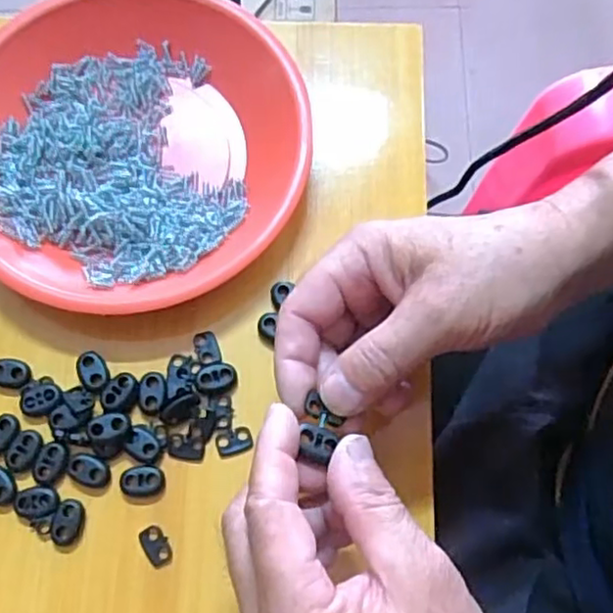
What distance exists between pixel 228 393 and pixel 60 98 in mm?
196

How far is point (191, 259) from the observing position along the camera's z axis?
13.50 inches

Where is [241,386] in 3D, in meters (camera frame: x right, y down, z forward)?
(-0.034, 0.041, 0.337)

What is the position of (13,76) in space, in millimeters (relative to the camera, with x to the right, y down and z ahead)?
(-165, -129, 370)

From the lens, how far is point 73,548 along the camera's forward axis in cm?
31.0

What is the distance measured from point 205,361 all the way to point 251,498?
11.4cm

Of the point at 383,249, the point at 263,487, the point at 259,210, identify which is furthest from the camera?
the point at 259,210

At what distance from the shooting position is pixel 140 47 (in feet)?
1.271

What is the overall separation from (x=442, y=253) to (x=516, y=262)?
2.8 cm

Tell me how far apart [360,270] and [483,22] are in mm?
876

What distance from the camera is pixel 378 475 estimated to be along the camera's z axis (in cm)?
25.6

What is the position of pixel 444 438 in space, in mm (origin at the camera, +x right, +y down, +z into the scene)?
(80, 78, 397)

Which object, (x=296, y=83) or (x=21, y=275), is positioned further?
(x=296, y=83)

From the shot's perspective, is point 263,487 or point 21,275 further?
point 21,275

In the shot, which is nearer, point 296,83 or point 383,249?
point 383,249

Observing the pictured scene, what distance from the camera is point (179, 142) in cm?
37.6

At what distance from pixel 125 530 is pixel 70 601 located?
4.1cm

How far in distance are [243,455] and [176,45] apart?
0.777 ft

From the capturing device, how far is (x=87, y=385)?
0.330 meters

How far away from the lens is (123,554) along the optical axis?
0.311 m

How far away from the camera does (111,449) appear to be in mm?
320

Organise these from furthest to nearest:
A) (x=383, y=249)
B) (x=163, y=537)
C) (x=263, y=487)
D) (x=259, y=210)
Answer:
(x=259, y=210)
(x=163, y=537)
(x=383, y=249)
(x=263, y=487)

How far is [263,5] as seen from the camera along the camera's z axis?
0.733 meters
